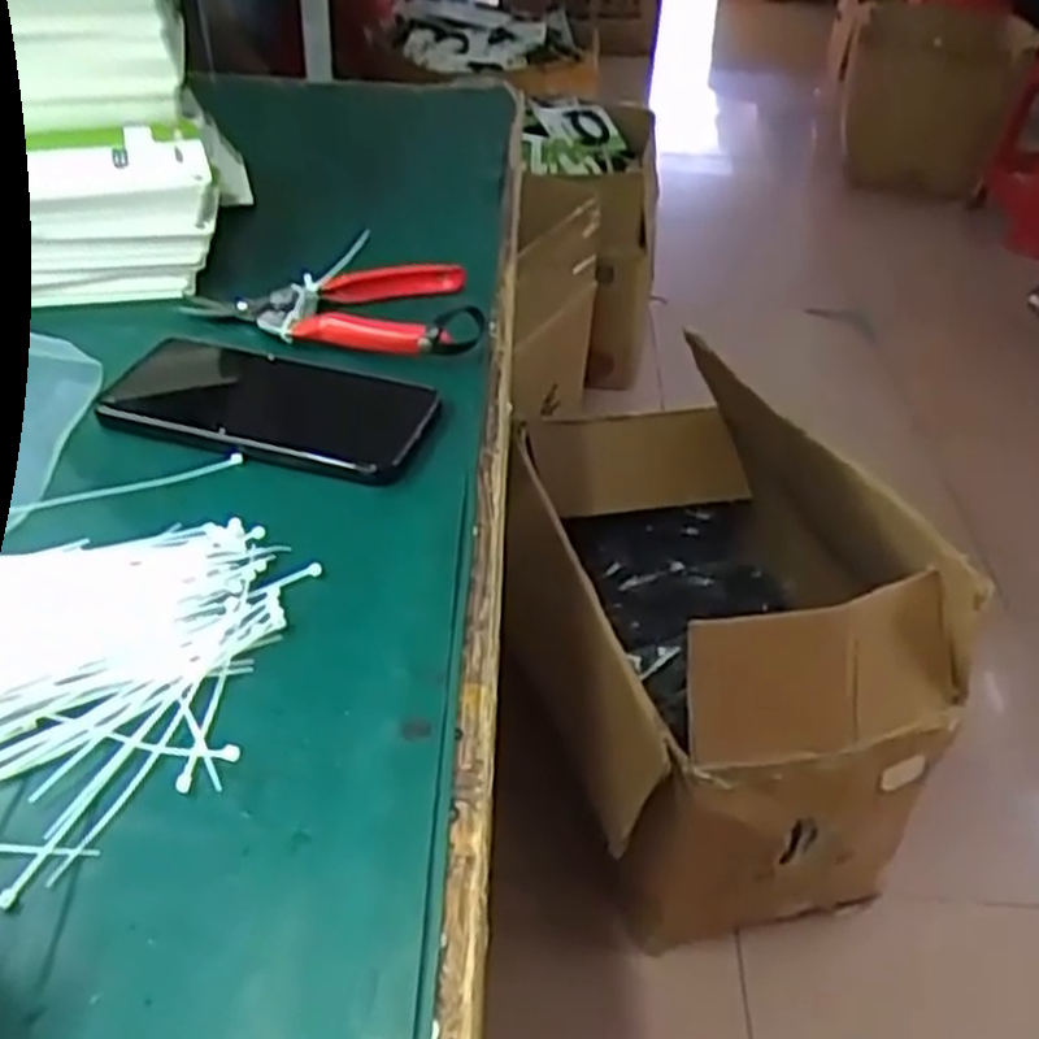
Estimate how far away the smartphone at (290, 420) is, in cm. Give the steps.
Edges: (117, 379), (424, 439)
Actual span parallel to the image plane ≈ 15.6 cm
Span in pixels = sqrt((424 - 117)^2 + (439 - 379)^2) = 313 px
Focal length ≈ 1010 px
Distance = focal length * actual span / span in pixels = 1010 * 15.6 / 313 = 50.3 cm
